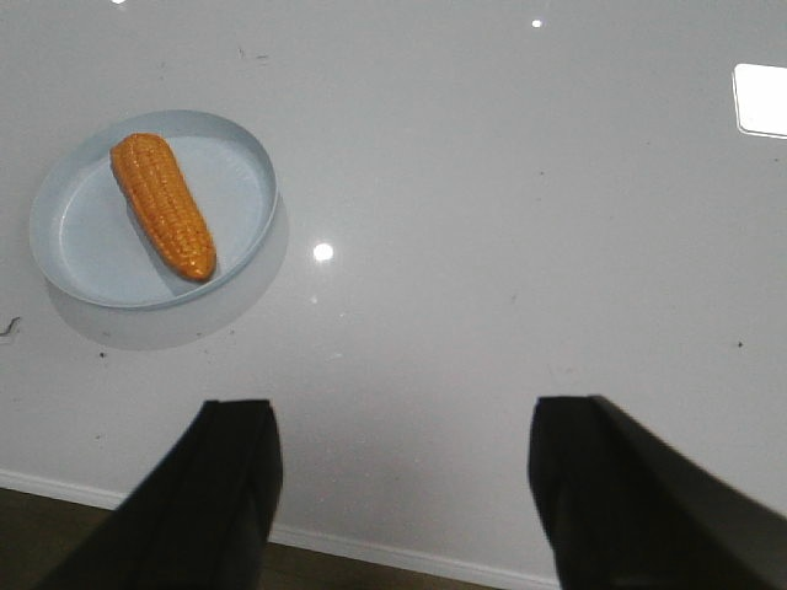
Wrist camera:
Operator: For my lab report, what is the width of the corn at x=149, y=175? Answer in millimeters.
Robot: 40 millimeters
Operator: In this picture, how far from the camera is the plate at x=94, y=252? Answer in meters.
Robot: 0.456 meters
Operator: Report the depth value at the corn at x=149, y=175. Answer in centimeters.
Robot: 44.0 centimeters
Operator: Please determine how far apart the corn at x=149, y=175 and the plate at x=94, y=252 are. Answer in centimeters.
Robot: 7.5 centimeters
